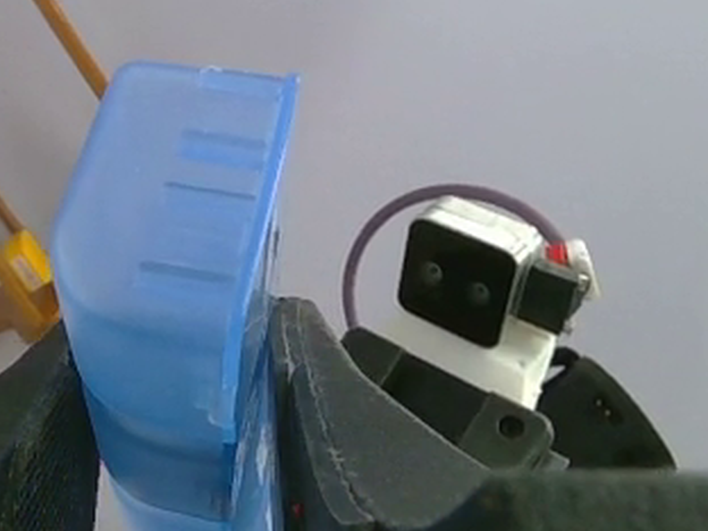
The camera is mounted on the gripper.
depth of the point at (706, 264)
Measure in inches. Round it.
=> 34 inches
What's the camera depth reading for the point at (64, 173), in inches? Round it.
=> 31 inches
Kindly provide the distance between the point at (677, 114) and the point at (257, 153). Measure in inches. Round it.
=> 32 inches
camera to the point at (575, 259) distance pls
Measure in inches. Round it.
=> 13 inches
Checking: how far is the point at (602, 280) from my camera right now, in inches? Round it.
=> 33 inches
